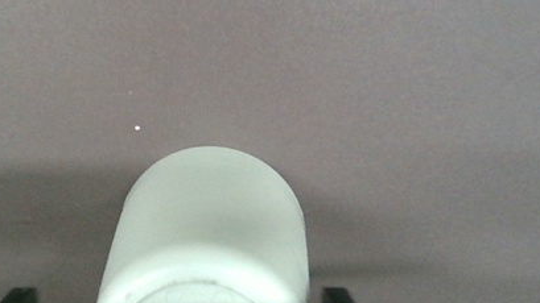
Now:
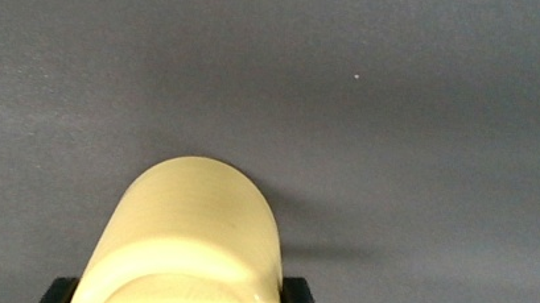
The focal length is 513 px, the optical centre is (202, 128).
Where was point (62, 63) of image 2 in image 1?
out of view
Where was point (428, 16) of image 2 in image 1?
out of view
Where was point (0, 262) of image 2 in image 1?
out of view
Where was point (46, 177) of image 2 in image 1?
out of view
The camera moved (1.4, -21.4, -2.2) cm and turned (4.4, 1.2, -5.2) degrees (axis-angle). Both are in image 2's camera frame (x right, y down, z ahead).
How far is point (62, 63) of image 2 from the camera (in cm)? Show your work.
In image 1: out of view, so can't triangulate
Depth ≈ 21.2 cm
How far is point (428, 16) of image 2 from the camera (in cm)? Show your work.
In image 1: out of view, so can't triangulate
Depth ≈ 20.7 cm
